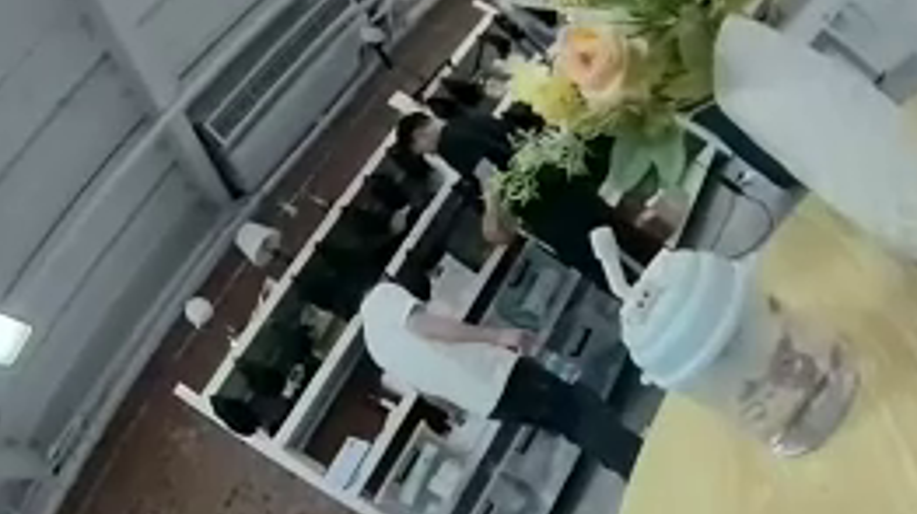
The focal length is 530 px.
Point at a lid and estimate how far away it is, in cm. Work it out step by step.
Pixel: (677, 319)
Opposite edges: (650, 378), (711, 256)
Size in pixels = √((711 − 650)² + (378 − 256)²) = 136 px
True size ≈ 8.5 cm
Depth = focal length × true size / size in pixels = 530 × 8.5 / 136 = 33.1 cm
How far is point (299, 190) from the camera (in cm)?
334.8
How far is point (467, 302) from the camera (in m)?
2.684
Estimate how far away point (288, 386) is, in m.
2.560
